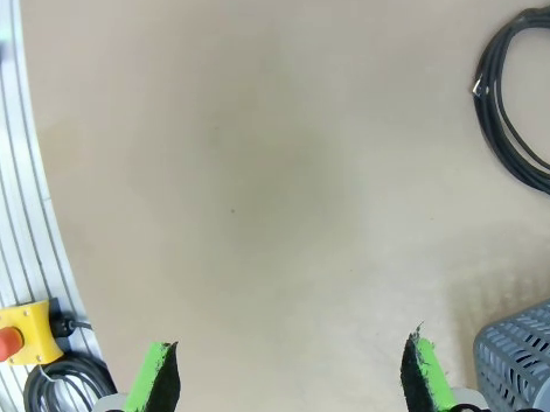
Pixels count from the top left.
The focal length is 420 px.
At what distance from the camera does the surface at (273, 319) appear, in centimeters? Around 32.0 cm
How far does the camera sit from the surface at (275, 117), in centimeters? Around 31.8 cm
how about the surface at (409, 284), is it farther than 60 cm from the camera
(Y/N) N
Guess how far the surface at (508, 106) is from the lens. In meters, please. Around 0.304 m
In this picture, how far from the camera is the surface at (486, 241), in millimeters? Around 307 mm
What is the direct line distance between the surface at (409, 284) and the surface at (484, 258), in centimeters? Around 6.6 cm
